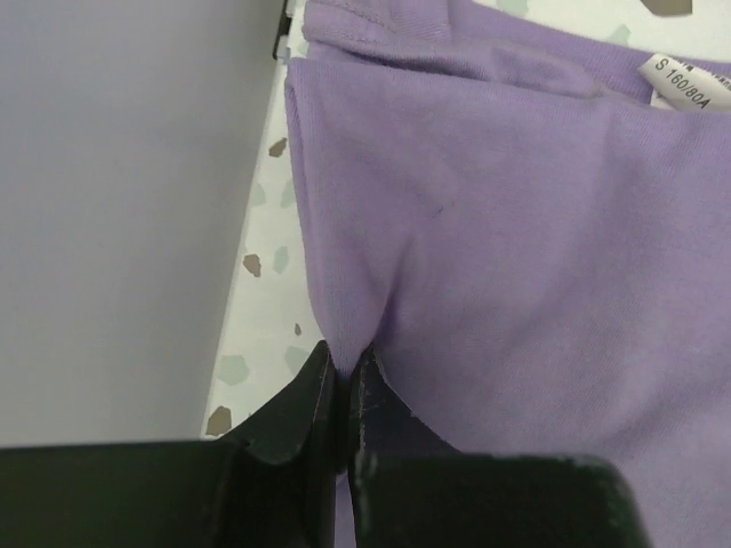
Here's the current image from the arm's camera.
* **farther from camera (the spot at pixel column 78, row 322 vs the spot at pixel column 546, row 418):** The spot at pixel column 78, row 322.
* **distance from camera to the spot at pixel column 338, row 251:** 0.138m.
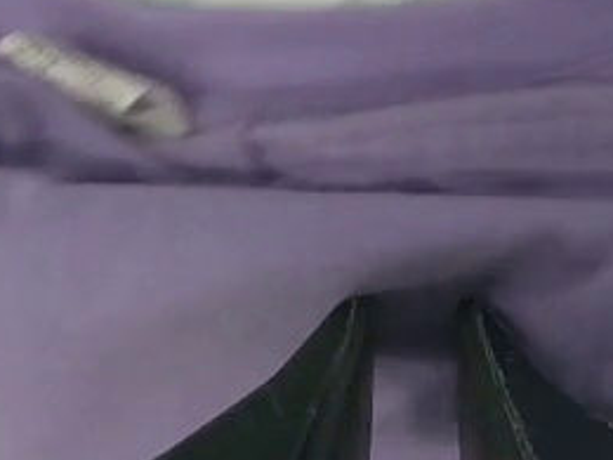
* **farther from camera (the spot at pixel column 536, row 239 vs the spot at pixel column 137, row 180):** The spot at pixel column 137, row 180.
* **distance from camera to the spot at pixel column 562, row 284:** 0.137m.
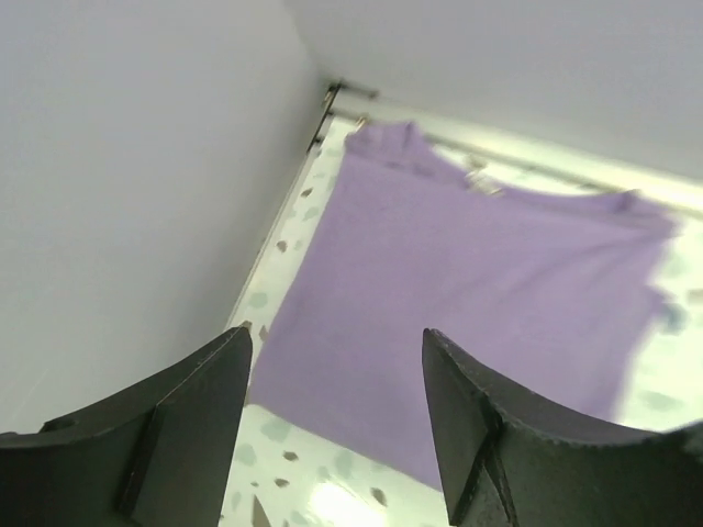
* **farther from camera (the spot at pixel column 230, row 179 vs the spot at pixel column 659, row 65):** The spot at pixel column 230, row 179.
* **distance from camera to the spot at pixel column 642, row 320:** 0.304m.
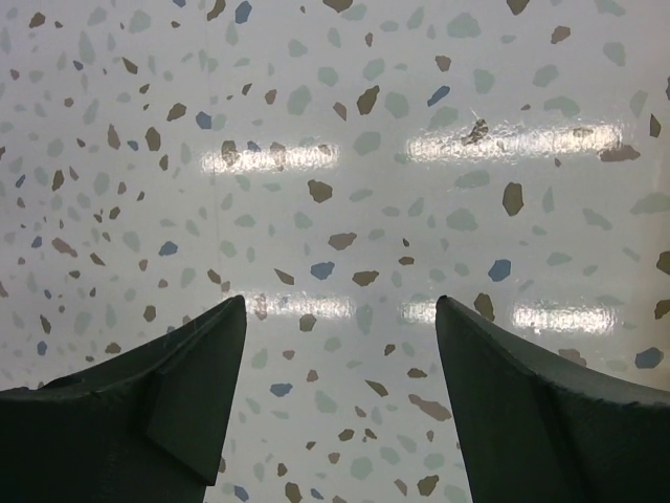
* **farther from camera (the spot at pixel column 566, row 170 vs the spot at pixel column 355, row 424):** The spot at pixel column 355, row 424.
* **distance from camera to the spot at pixel column 139, row 196:** 0.338m.
